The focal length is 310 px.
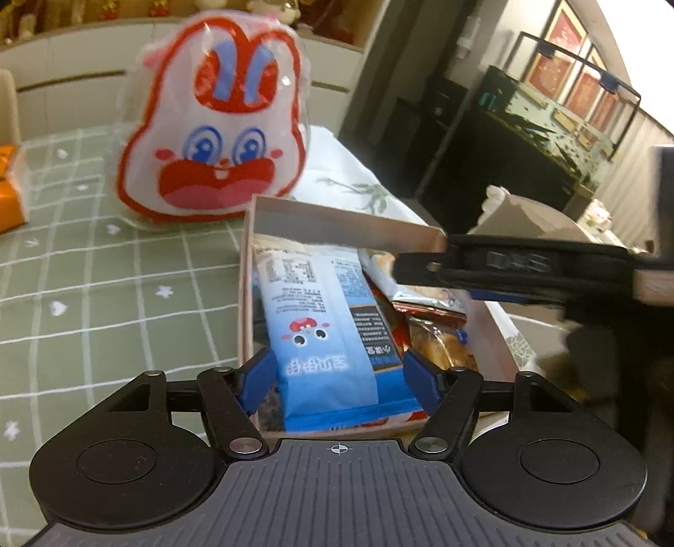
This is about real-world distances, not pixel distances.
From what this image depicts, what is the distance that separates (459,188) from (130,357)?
88.87 inches

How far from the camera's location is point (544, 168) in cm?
150.7

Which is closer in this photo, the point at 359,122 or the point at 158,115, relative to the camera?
the point at 158,115

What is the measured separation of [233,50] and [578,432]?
31.1cm

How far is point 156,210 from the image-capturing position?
0.823ft

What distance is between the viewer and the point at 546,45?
1.347 meters

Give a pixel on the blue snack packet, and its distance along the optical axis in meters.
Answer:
[324, 319], 0.194 meters

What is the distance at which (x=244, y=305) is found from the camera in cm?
18.7

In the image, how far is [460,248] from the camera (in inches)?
5.18

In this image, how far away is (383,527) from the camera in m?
0.039

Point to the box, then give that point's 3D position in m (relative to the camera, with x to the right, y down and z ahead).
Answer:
(337, 219), at (0.000, -0.053, 0.286)

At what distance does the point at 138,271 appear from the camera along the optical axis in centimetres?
23.9

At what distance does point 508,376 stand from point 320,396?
15.8 centimetres

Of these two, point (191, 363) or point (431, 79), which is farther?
point (431, 79)

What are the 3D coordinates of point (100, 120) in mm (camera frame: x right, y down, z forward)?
(-861, -573, 792)

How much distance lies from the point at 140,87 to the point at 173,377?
236 mm

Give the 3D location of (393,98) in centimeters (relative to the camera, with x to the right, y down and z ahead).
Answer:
(54.0, -174.5, 268.6)

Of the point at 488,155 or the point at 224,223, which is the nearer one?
the point at 224,223

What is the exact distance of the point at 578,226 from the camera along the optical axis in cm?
44.2
